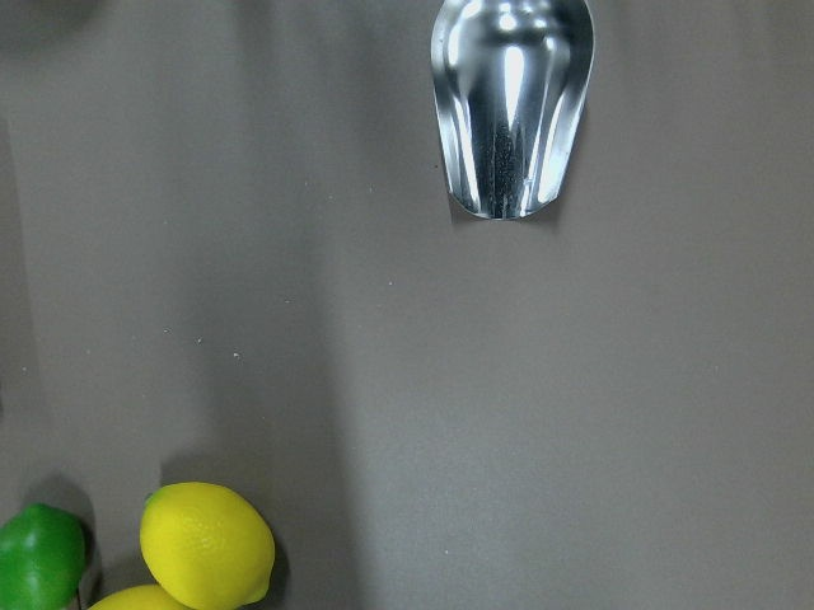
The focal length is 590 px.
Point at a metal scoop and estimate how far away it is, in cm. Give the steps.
Pixel: (513, 60)
Edge pixels: (436, 109), (581, 109)
Apparent span = 581 − 436 = 145 px
Physical span ≈ 8.9 cm
Distance = focal length × physical span ÷ apparent span = 590 × 8.9 ÷ 145 = 36.2 cm
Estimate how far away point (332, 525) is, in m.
0.396
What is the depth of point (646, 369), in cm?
38.3
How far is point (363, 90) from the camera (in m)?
0.388
